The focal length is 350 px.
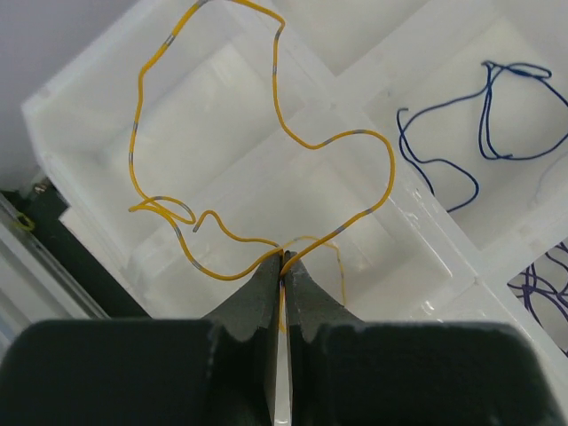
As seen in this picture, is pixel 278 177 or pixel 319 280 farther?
pixel 319 280

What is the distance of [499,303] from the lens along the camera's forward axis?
180mm

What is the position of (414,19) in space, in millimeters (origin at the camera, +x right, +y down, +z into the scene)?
(68, -105, 182)

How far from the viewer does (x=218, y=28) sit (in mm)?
245

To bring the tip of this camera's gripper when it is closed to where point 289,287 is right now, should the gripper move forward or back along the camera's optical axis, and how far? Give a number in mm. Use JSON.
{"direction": "back", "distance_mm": 47}

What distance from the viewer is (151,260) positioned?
0.644 feet

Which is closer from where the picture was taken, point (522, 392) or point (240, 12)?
point (522, 392)

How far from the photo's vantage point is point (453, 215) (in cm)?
25.1

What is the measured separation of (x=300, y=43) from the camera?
190mm

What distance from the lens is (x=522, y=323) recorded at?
0.179m

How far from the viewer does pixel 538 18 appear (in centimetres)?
23.5

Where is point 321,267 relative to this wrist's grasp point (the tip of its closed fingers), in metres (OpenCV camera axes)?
(0.028, 0.020, 0.112)

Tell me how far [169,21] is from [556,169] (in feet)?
0.911

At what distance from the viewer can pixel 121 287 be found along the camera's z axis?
0.973ft

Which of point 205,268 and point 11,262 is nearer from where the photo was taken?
point 205,268

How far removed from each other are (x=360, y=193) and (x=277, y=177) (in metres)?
0.087

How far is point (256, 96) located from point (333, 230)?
118 mm

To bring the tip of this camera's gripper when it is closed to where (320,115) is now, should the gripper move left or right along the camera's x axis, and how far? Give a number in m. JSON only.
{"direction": "right", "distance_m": 0.020}

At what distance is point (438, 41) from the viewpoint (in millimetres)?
185

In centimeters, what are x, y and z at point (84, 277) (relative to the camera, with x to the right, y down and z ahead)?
(-17.6, 5.1, 30.2)

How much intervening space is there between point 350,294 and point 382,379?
0.235 metres

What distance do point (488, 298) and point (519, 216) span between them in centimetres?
4.6

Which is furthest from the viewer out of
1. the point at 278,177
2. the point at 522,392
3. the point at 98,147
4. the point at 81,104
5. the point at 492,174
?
the point at 98,147

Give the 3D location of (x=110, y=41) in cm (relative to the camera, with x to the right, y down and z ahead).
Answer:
(-10.2, -10.3, 20.0)

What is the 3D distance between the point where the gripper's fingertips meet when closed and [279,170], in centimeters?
6.0

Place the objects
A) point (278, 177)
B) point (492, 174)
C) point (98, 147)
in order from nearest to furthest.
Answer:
point (278, 177) → point (492, 174) → point (98, 147)

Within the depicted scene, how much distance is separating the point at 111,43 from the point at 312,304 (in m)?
0.199
